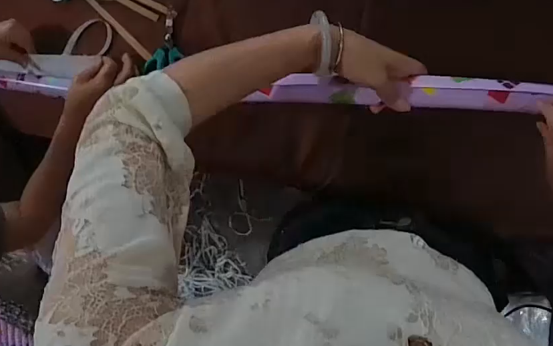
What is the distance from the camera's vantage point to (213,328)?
0.671 feet

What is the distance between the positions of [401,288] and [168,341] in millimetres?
164

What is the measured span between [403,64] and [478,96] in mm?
91

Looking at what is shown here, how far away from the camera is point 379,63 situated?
388mm

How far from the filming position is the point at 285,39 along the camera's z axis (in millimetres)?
356

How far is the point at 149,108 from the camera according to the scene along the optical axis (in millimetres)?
314

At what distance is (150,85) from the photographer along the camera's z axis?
319mm

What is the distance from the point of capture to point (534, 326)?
0.751m

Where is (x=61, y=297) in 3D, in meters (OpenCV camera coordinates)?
(-0.120, 0.068, 0.198)

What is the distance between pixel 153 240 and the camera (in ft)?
0.825

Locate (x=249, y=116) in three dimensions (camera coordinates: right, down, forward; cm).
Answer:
(-4.1, -8.5, 60.9)

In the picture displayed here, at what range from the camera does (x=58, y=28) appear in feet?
1.969

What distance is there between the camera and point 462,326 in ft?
0.802

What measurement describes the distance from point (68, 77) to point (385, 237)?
546 millimetres

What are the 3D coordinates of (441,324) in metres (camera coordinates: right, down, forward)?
(0.111, 0.103, 0.248)
